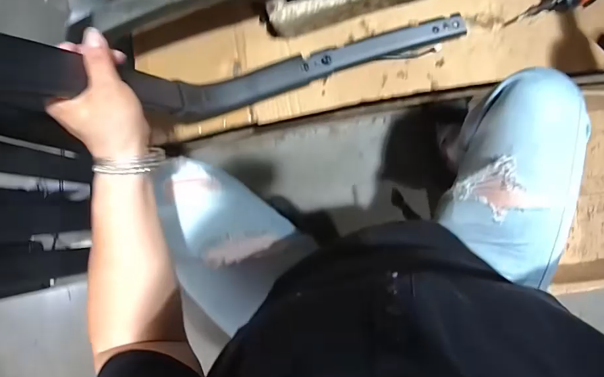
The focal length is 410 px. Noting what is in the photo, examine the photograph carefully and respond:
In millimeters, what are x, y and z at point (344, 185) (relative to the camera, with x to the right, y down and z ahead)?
(86, -6, 823)

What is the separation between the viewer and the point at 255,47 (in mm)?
585

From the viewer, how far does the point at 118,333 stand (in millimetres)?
302

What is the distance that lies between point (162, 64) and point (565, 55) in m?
0.636

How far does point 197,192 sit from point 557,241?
0.429 metres

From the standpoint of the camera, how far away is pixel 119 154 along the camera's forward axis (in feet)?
0.997

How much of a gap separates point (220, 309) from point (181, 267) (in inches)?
2.80

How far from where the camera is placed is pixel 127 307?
11.95 inches

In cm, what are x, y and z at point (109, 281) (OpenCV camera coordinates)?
(-16.2, 7.5, 30.7)

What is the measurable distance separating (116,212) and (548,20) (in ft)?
2.083

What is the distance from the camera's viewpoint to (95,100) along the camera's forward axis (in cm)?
27.6

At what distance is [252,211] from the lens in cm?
53.4

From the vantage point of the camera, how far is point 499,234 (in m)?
0.393

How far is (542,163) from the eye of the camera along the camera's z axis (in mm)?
347

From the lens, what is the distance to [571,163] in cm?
34.3

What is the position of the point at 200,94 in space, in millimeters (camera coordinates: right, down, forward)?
(-137, -127, 530)
